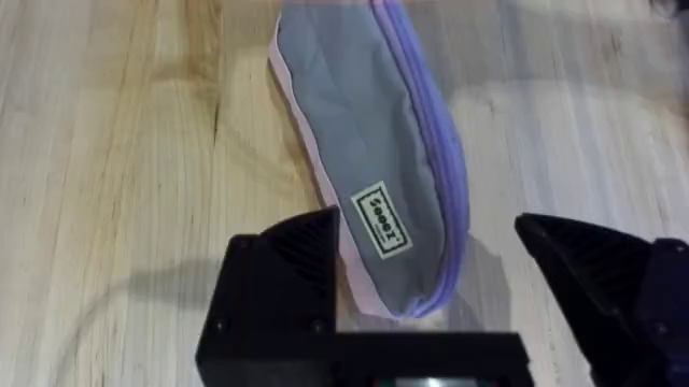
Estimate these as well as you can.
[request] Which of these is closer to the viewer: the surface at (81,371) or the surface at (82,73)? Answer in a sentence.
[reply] Between the surface at (81,371) and the surface at (82,73), the one more in the foreground is the surface at (81,371).
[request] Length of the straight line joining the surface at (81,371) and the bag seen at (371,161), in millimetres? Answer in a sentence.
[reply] The segment joining the surface at (81,371) and the bag seen at (371,161) has a length of 206 mm.
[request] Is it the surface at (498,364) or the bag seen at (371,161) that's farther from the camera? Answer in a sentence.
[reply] For the surface at (498,364) versus the bag seen at (371,161), the deeper object is the bag seen at (371,161).
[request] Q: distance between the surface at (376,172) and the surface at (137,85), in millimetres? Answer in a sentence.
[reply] The straight-line distance between the surface at (376,172) and the surface at (137,85) is 192 mm.
